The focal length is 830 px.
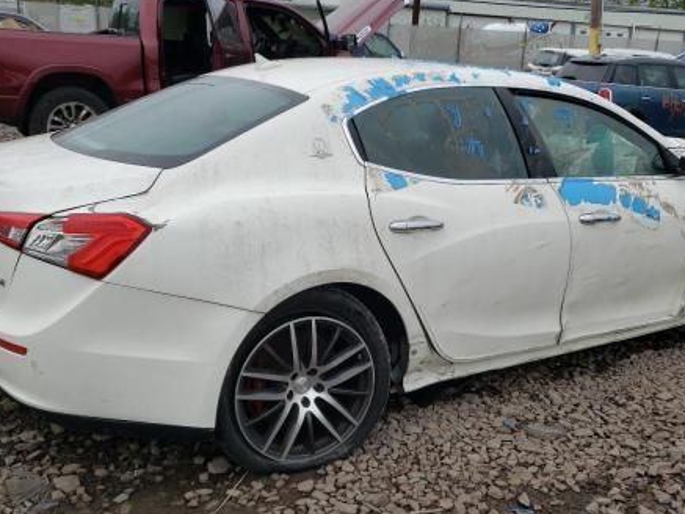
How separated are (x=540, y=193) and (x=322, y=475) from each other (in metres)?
1.51

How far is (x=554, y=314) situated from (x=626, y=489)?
2.88ft

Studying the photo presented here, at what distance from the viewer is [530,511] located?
2.93 m

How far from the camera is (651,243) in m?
3.96

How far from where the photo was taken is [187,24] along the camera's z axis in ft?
29.6

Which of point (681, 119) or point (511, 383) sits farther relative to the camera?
point (681, 119)

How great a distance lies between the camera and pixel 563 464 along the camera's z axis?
3.26 metres

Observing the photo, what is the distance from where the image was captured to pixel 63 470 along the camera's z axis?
10.0 feet

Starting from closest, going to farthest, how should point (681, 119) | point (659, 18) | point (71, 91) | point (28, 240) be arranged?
point (28, 240), point (71, 91), point (681, 119), point (659, 18)

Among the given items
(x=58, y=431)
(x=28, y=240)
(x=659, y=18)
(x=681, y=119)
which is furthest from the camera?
(x=659, y=18)

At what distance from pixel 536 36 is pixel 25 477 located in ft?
97.7

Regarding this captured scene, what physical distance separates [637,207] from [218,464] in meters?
2.25

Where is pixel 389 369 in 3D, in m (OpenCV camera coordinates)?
(0.18, 0.43, 3.20)

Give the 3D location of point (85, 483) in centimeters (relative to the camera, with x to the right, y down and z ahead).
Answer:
(-91, 81, 300)

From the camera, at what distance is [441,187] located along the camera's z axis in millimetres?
3302

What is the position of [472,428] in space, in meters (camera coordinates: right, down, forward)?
(0.55, 0.73, 3.51)

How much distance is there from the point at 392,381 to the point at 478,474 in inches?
19.5

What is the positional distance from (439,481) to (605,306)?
1.34 meters

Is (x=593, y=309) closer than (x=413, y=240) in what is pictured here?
No

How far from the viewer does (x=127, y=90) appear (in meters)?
8.56

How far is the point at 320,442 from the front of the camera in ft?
10.3

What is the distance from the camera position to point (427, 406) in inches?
145
